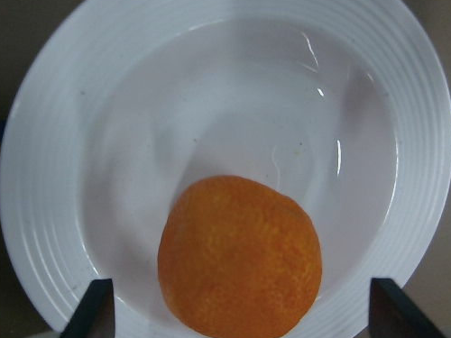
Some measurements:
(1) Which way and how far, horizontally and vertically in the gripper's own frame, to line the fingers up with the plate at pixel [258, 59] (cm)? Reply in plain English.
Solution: In the gripper's frame, pointing the fingers straight at the plate at pixel [258, 59] calls for a shift of 1.2 centimetres right and 9.1 centimetres up.
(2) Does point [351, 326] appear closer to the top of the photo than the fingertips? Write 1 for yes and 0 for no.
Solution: 0.
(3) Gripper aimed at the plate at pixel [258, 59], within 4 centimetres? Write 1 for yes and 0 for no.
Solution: 0
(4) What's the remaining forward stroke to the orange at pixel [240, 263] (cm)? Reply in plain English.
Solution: The forward offset of the orange at pixel [240, 263] from the gripper's fingertips along the gripper's axis is 1.1 centimetres.
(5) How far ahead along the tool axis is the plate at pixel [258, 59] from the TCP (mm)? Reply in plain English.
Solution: Counting only the direction the gripper points, the plate at pixel [258, 59] is ahead of the jaw tips by 49 millimetres.
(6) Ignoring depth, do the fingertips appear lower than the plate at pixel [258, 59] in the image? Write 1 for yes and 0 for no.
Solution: 1.
